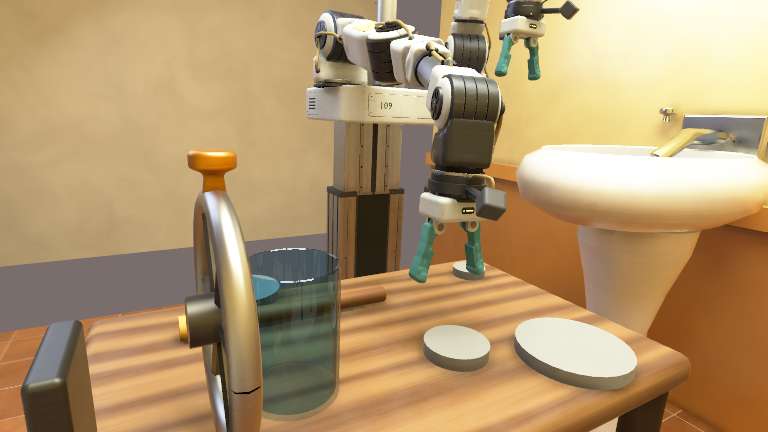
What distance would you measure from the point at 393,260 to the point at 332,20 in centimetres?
74.1

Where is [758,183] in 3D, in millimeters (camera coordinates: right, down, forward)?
(958, -83, 1071)

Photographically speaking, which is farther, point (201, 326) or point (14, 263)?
point (14, 263)

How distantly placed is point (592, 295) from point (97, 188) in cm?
330.6

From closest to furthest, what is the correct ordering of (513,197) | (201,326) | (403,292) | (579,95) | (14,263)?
(201,326)
(403,292)
(579,95)
(513,197)
(14,263)

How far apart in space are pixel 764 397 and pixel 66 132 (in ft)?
13.223

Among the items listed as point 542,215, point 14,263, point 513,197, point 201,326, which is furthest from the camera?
point 14,263

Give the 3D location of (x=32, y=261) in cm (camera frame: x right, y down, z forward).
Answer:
(-250.9, 32.5, 298.8)

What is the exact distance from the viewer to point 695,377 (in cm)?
166.8

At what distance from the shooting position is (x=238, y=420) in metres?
0.224

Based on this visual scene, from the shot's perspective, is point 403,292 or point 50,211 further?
point 50,211

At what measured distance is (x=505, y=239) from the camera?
2.515 metres

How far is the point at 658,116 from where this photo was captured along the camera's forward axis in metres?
1.713

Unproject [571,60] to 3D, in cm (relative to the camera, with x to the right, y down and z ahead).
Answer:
(91.3, -75.7, 203.8)

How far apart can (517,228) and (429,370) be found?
2105 millimetres

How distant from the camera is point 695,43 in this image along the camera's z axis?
1579 mm

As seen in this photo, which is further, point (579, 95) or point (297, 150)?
point (297, 150)

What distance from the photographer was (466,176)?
0.459m

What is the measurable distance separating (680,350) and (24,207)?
3934mm

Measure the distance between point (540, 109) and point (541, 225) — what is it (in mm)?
619

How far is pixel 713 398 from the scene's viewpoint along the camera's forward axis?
1.618 m

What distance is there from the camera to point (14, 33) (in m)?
2.679

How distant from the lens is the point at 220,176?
10.72 inches
